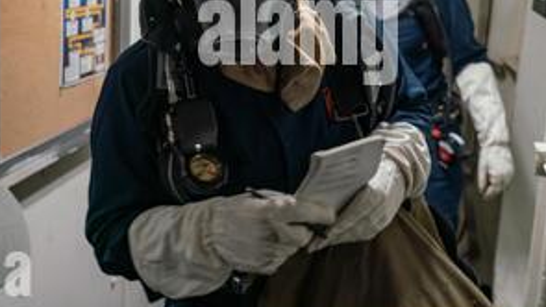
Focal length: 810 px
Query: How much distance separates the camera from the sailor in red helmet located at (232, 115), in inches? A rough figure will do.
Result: about 50 in
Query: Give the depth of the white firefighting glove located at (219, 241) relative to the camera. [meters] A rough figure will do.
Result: about 1.16 m
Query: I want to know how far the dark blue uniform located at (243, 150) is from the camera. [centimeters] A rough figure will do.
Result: about 126 cm
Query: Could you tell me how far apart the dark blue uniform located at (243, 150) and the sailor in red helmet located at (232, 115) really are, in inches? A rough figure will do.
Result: about 2 in
